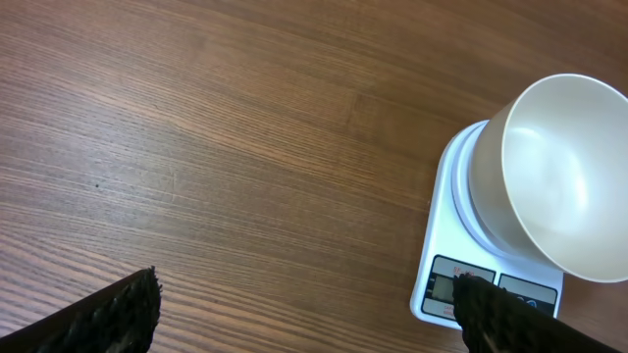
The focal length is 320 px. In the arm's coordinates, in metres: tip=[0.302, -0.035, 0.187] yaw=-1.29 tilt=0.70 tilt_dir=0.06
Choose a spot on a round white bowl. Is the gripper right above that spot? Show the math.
Round white bowl: at (559, 176)
Going straight down, the gripper lands at: (272, 262)
Error right in the image: about 0.280 m
Error up in the image: about 0.085 m
Image right, in the arm's axes = (cos(yaw), sin(yaw)) = (cos(-1.29), sin(-1.29)) = (0.277, -0.961)
Image up, in the arm's axes = (-sin(yaw), cos(yaw)) = (0.961, 0.277)
Move = error right * image right + error up * image up = 0.280 * (0.277, -0.961) + 0.085 * (0.961, 0.277) = (0.159, -0.246) m
Target = tip + move = (0.302, -0.035) + (0.159, -0.246) = (0.461, -0.281) m
Distance to move = sqrt(0.159^2 + (-0.246)^2) = 0.293 m
Lined up (within 0.02 m)? 0.293 >= 0.02, so no
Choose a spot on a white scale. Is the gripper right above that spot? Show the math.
White scale: at (446, 200)
Going straight down, the gripper lands at: (272, 262)
Error right in the image: about 0.164 m
Error up in the image: about 0.059 m
Image right, in the arm's axes = (cos(yaw), sin(yaw)) = (cos(-1.29), sin(-1.29)) = (0.277, -0.961)
Image up, in the arm's axes = (-sin(yaw), cos(yaw)) = (0.961, 0.277)
Move = error right * image right + error up * image up = 0.164 * (0.277, -0.961) + 0.059 * (0.961, 0.277) = (0.102, -0.141) m
Target = tip + move = (0.302, -0.035) + (0.102, -0.141) = (0.404, -0.176) m
Distance to move = sqrt(0.102^2 + (-0.141)^2) = 0.174 m
Lined up (within 0.02 m)? 0.174 >= 0.02, so no
